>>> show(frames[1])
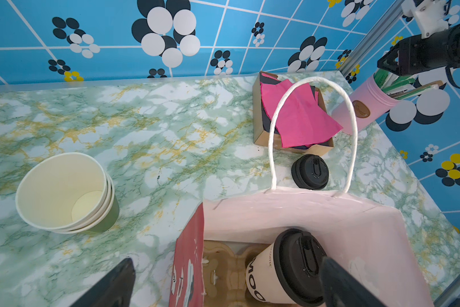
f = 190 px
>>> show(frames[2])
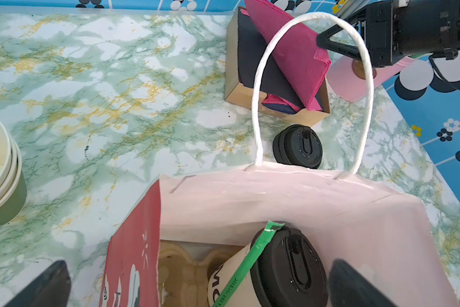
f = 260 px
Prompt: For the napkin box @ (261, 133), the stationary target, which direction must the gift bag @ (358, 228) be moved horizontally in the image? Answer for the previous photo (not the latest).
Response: left

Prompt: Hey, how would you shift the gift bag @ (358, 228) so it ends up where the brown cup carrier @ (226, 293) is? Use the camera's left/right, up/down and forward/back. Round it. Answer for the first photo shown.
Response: left by 6 inches, down by 5 inches, forward by 3 inches

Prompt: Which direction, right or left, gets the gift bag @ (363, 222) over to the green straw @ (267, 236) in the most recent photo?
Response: left

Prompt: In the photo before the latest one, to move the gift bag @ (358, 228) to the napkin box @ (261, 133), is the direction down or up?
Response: up

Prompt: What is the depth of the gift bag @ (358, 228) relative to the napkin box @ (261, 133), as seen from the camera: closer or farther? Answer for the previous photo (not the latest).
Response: closer

